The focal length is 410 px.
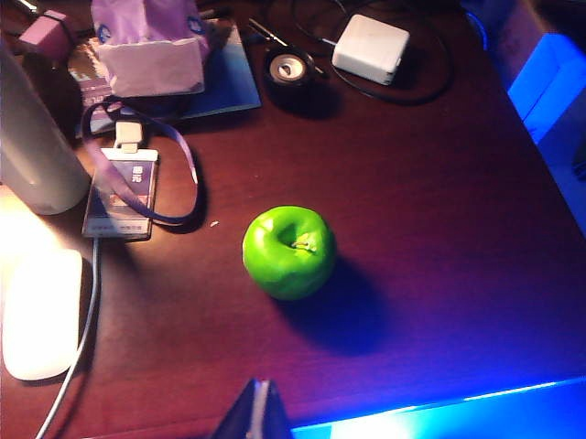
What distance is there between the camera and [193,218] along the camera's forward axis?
0.42 metres

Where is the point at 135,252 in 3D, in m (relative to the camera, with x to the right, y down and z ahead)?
(-0.158, 0.031, 0.399)

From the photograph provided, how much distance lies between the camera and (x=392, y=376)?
0.36m

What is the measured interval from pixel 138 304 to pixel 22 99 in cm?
18.9

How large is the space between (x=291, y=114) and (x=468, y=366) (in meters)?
0.33

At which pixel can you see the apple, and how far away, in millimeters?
(288, 251), 332 millimeters

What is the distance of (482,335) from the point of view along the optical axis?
0.38 metres

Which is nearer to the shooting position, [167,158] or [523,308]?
[523,308]

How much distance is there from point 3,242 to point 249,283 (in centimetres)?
23.8

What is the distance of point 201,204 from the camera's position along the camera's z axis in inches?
16.93

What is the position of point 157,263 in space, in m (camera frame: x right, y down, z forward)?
(-0.136, 0.041, 0.395)

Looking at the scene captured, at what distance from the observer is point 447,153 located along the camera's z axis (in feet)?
1.58

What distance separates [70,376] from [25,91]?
22.4cm

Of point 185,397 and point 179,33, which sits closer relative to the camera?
point 185,397

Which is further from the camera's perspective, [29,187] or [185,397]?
[29,187]

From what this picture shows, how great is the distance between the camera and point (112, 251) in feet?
1.31

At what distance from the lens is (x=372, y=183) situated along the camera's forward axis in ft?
1.49

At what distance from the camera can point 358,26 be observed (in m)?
0.54
